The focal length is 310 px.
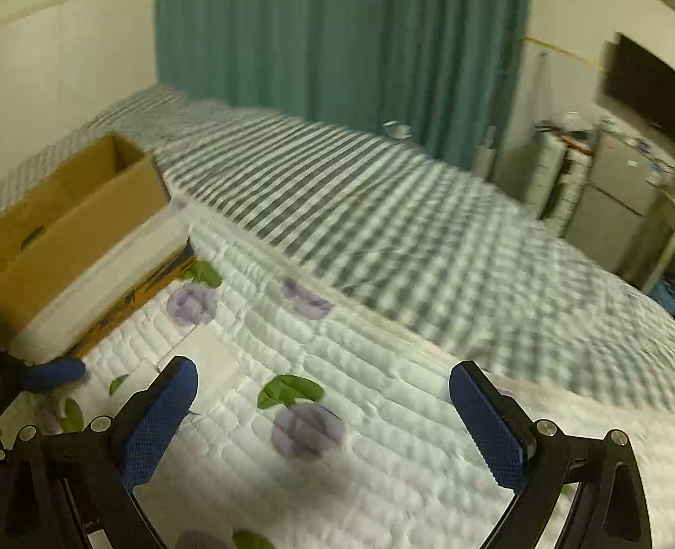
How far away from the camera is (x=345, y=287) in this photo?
0.233 m

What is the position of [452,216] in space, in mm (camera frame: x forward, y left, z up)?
(300, -120, 61)

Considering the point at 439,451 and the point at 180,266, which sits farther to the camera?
the point at 180,266

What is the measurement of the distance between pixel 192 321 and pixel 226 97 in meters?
1.235

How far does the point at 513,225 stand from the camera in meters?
0.308

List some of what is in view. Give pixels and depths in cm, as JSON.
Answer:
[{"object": "box", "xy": [67, 232], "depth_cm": 14.8}, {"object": "adapters", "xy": [211, 358], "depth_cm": 19.6}, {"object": "grey checked bed", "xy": [375, 197], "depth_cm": 31.6}]

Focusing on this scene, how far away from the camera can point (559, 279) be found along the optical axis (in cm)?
26.8

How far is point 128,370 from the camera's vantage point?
0.650ft

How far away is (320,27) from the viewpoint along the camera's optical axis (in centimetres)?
121.0

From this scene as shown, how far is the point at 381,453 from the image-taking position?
16.6 centimetres

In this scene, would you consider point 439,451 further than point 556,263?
No

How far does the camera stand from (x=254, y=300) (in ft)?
0.775

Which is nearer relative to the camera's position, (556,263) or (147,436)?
(147,436)

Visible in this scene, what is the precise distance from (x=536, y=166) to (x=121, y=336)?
1711 millimetres

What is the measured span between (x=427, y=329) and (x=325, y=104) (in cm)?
170.9

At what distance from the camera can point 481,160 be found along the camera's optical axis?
181.9 centimetres

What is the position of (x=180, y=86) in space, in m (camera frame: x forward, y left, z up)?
(0.899, 0.597, 0.728)

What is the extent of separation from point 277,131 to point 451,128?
1813mm
